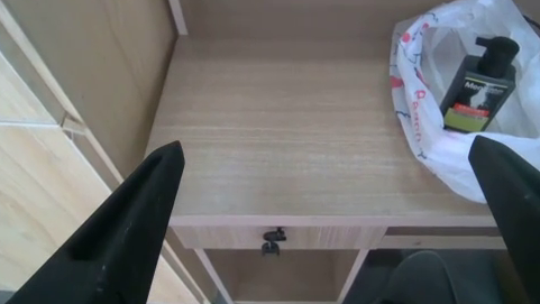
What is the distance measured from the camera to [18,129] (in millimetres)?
377

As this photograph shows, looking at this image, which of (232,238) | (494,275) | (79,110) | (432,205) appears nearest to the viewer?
(79,110)

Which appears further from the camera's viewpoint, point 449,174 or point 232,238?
point 232,238

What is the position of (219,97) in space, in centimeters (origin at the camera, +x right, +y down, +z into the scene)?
(-6.9, -7.6, 52.7)

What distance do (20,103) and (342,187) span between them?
333 millimetres

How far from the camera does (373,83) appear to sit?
538 millimetres

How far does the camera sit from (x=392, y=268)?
104.9cm

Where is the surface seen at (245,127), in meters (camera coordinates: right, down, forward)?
(-0.031, -0.031, 0.493)

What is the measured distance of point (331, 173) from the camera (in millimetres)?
447

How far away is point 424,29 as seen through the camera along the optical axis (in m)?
0.531

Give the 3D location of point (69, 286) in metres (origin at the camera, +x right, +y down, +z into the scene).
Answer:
(-0.040, 0.027, 0.076)

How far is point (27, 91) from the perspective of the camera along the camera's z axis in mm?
330

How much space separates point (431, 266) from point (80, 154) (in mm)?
991

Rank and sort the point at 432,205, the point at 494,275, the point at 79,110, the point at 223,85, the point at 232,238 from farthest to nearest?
the point at 494,275 → the point at 223,85 → the point at 232,238 → the point at 432,205 → the point at 79,110

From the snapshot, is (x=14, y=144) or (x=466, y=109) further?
(x=466, y=109)

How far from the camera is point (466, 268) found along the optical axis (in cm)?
103.8

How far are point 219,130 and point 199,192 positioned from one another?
9.3 cm

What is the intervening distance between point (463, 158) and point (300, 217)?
184 mm

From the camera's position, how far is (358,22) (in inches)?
24.47

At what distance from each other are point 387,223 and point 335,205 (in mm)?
65

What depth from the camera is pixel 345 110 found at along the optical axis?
0.507 m

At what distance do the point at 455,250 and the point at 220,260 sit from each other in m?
0.736

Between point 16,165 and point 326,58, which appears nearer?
point 16,165
